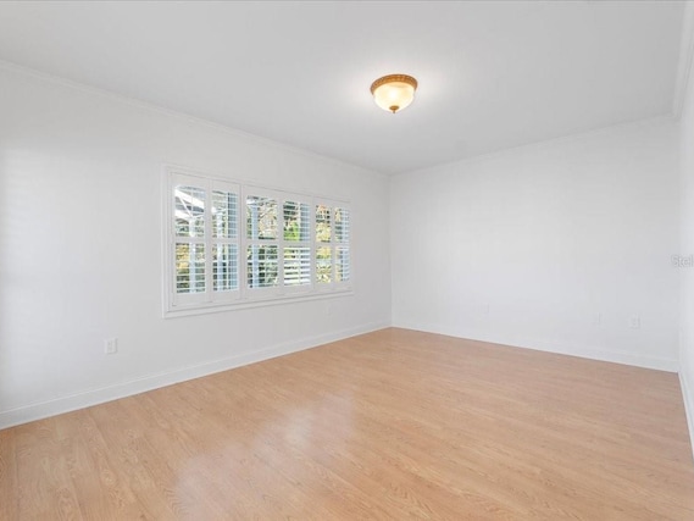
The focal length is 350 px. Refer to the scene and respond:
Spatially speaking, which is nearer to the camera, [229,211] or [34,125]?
[34,125]

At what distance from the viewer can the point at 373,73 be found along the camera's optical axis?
261 cm

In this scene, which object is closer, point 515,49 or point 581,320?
point 515,49

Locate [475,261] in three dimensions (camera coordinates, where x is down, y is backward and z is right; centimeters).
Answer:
(2, -480, 175)

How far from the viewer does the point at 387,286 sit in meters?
5.72

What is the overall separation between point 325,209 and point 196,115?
6.35ft

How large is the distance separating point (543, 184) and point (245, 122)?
3483 millimetres

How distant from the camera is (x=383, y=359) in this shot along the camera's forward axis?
12.9ft

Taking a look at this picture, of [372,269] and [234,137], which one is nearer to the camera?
[234,137]

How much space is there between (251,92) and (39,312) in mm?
2323

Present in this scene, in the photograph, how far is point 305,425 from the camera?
7.85 ft

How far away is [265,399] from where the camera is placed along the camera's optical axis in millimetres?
2839

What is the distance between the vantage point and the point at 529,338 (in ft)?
14.2

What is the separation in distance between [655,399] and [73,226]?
4.75 m

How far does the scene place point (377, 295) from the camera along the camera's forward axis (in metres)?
5.53

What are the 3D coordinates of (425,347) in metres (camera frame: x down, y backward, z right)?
(1.10, -4.42, 0.98)

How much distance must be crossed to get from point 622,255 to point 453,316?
2101 mm

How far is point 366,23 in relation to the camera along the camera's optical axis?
2.08 m

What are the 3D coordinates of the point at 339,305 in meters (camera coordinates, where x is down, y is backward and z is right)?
(0.63, -4.87, -0.11)

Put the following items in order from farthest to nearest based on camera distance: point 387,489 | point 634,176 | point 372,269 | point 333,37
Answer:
point 372,269 → point 634,176 → point 333,37 → point 387,489

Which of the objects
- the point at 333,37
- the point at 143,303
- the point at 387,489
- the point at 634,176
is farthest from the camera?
the point at 634,176

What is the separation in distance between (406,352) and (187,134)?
11.0 ft

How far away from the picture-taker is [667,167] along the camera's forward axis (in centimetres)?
345
